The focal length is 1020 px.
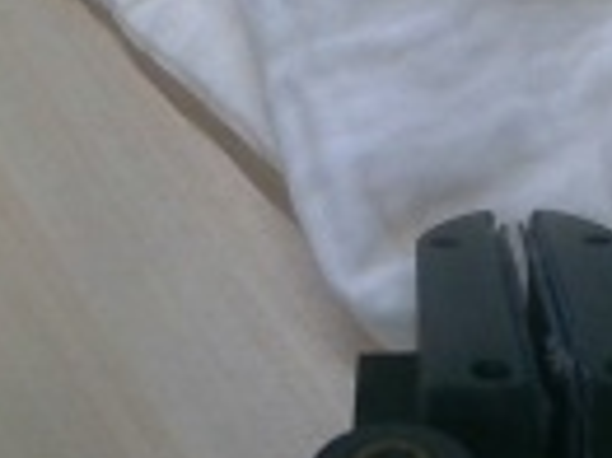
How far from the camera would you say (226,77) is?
0.441 feet

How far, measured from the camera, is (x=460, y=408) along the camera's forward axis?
0.07 metres

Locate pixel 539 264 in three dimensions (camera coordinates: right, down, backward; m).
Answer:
(0.021, 0.003, -0.088)

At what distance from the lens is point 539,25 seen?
106mm

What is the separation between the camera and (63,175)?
14.5cm

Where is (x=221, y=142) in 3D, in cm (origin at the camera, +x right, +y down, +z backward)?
(-1.1, -1.2, -13.8)

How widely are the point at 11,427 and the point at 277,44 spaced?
0.06 metres

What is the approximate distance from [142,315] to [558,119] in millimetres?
59

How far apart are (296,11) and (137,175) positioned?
32mm

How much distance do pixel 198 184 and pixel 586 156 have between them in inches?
2.27

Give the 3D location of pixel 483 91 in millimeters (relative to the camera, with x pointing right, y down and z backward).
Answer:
(19, -14, -105)

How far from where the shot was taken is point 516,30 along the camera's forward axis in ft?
0.35

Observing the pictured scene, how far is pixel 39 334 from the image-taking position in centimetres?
13.4

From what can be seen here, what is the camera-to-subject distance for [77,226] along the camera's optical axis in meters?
0.14

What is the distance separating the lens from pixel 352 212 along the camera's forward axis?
10.7 centimetres

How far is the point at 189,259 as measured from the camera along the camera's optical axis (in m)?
0.13

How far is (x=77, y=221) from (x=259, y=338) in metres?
0.03
